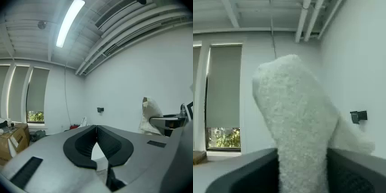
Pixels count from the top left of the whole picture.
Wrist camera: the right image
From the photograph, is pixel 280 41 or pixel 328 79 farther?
pixel 280 41

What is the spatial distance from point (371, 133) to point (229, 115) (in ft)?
7.671

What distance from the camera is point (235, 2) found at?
1.880 meters

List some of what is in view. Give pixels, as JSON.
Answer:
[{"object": "cloth", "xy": [301, 169]}]

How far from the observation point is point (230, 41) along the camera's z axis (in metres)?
2.500

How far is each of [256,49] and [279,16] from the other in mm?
786

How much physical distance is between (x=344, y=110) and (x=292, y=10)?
194.6 centimetres

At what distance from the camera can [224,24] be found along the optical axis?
2278 millimetres

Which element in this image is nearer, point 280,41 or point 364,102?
point 364,102

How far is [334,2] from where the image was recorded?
5.732 ft

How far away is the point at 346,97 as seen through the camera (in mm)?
1705

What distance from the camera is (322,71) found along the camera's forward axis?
8.382 feet

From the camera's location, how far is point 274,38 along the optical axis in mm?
2581

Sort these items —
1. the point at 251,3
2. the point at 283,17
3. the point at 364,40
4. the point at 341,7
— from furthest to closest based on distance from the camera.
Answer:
the point at 283,17
the point at 251,3
the point at 341,7
the point at 364,40

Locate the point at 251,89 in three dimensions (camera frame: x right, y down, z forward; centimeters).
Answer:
(-70.0, -11.5, 244.4)

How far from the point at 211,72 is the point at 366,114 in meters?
2.778

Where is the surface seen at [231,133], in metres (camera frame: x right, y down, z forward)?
(-1.129, 0.741, 2.557)

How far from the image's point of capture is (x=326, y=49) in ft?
7.567
